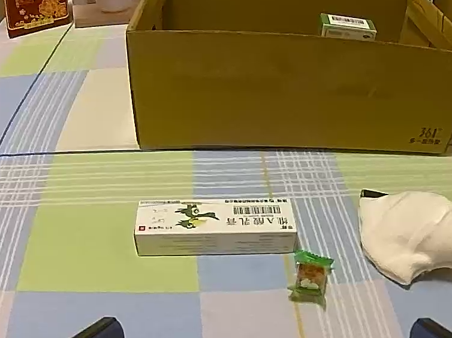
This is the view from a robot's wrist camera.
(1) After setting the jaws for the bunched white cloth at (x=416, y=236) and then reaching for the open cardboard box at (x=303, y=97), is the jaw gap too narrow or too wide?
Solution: too narrow
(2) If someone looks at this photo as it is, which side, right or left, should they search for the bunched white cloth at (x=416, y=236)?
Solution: right
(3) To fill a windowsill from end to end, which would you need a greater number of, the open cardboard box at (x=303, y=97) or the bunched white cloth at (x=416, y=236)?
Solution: the bunched white cloth
